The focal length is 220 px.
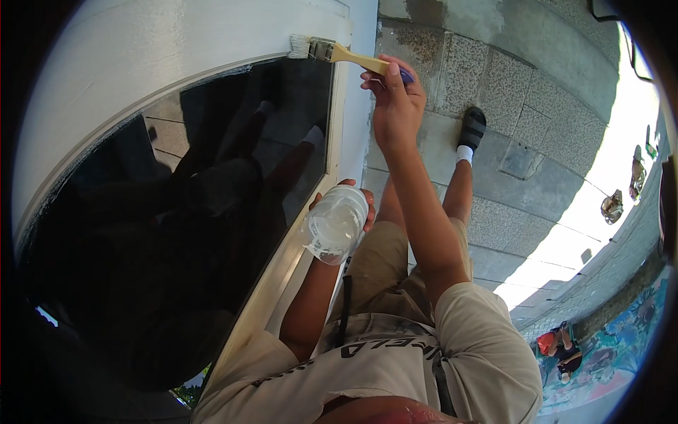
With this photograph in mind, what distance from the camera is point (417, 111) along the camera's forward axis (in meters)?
0.26

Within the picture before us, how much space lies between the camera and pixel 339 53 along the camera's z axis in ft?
0.72

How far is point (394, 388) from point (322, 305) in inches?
11.85

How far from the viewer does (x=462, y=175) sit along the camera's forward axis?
0.79 m

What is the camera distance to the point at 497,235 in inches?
48.30

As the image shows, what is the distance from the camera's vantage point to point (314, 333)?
41.9 centimetres

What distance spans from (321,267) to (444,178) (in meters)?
0.96

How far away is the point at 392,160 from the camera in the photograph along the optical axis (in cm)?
31.1

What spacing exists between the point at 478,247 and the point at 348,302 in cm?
126.1

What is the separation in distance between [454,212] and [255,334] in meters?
0.68

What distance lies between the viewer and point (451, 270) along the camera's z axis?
0.34 meters

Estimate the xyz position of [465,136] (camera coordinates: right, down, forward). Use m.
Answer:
(0.560, -0.343, 0.854)

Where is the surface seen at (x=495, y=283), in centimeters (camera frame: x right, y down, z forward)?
(138.1, 67.5, 156.5)

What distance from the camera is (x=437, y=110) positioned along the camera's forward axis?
34.57 inches

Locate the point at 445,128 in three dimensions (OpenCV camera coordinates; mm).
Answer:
(488, -395, 922)

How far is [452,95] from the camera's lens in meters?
0.80
